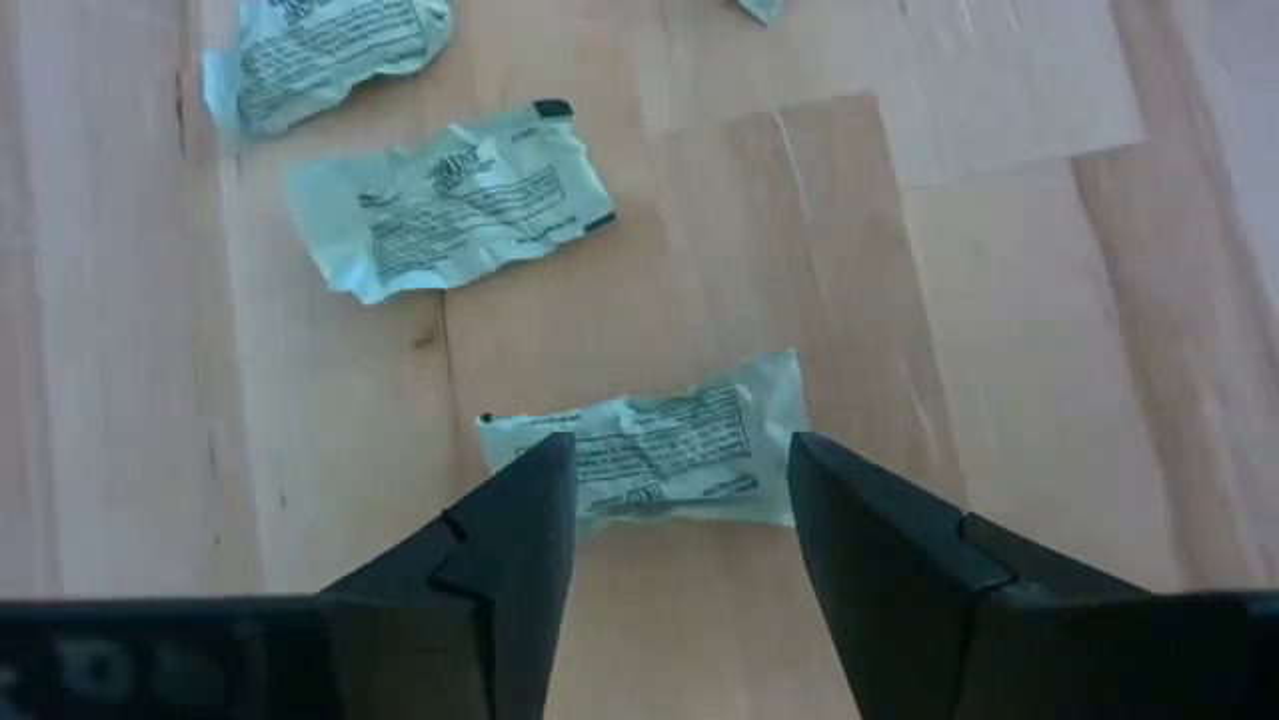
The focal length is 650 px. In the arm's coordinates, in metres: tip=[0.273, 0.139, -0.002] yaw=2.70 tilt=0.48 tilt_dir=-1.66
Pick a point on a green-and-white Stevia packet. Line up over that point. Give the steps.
Green-and-white Stevia packet: pixel (414, 219)
Going straight down, the gripper lands at: (699, 469)
Error right in the picture ≈ -0.054 m
Error up in the picture ≈ 0.045 m
Picture right, in the arm's axes = (cos(yaw), sin(yaw)) = (cos(2.70), sin(2.70)) = (-0.904, 0.427)
Picture up, in the arm's axes = (-sin(yaw), cos(yaw)) = (-0.427, -0.904)
Move = error right × picture right + error up × picture up = -0.054 × (-0.904, 0.427) + 0.045 × (-0.427, -0.904) = (0.030, -0.064) m
New position = tip + move = (0.273, 0.139) + (0.030, -0.064) = (0.303, 0.075) m
Distance to move = √(0.030² + (-0.064)²) = 0.071 m
Already lined up (within 0.02 m)? 0.071 ≥ 0.02, so no
